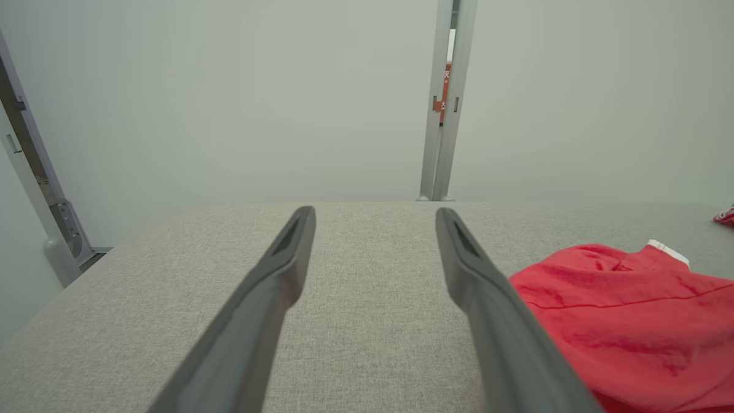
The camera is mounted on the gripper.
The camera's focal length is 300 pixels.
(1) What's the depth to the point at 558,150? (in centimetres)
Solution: Its depth is about 77.5 cm.
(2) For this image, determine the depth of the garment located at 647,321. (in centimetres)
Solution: Its depth is about 20.7 cm.
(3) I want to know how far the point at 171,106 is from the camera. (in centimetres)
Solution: Approximately 69.0 cm.
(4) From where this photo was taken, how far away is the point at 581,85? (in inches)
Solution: Maybe 27.6 in.
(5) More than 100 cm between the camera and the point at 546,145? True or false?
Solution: False.
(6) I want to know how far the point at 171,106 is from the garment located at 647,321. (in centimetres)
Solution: Around 87.9 cm, point to point.
